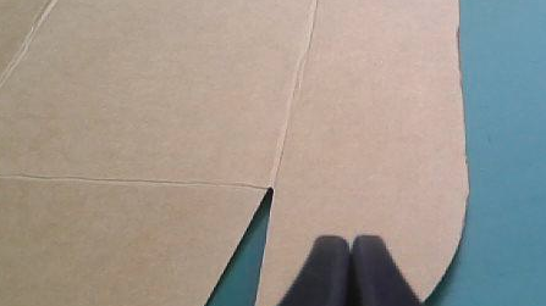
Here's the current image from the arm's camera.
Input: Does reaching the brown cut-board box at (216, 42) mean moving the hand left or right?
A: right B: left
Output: B: left
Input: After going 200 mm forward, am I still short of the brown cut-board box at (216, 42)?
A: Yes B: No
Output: A: Yes
